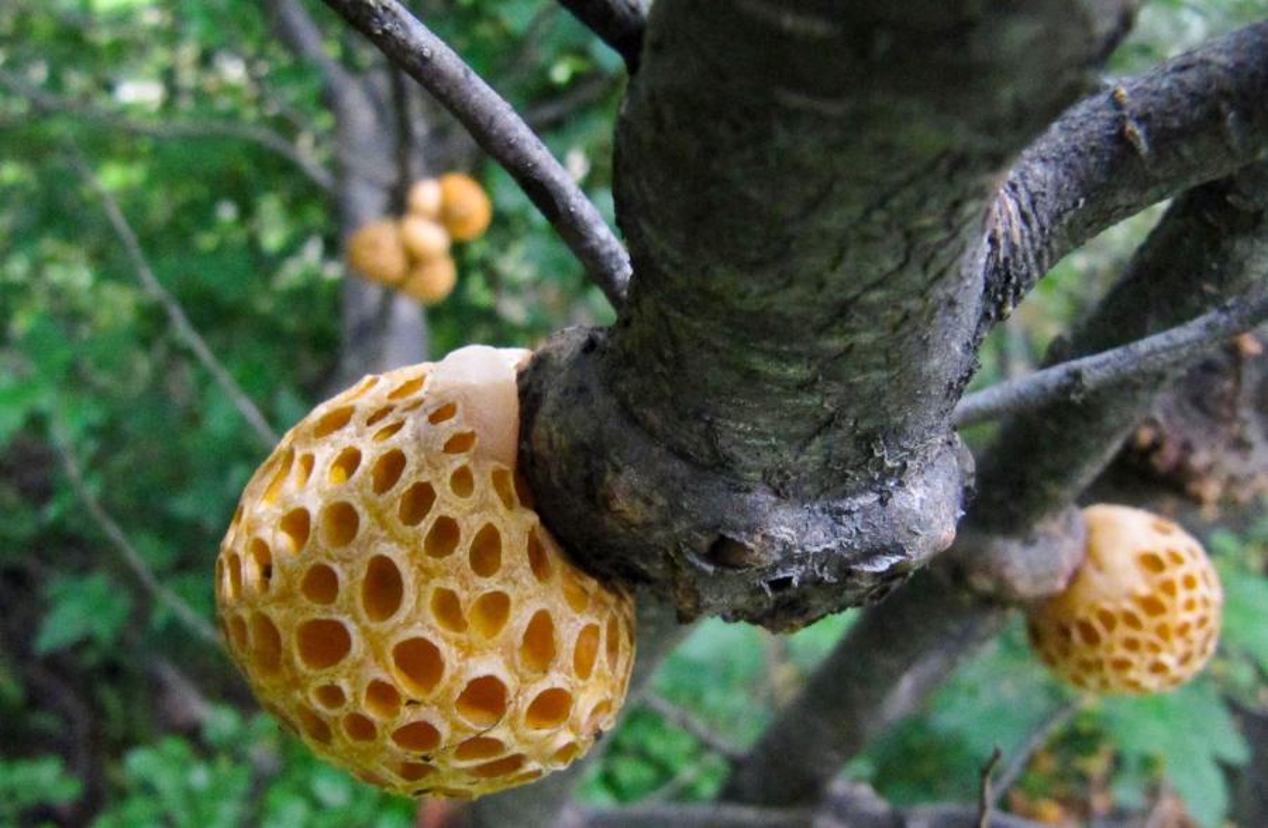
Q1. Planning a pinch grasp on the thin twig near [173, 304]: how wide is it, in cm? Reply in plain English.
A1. A grasp on the thin twig near [173, 304] requires a jaw opening of about 0.4 centimeters.

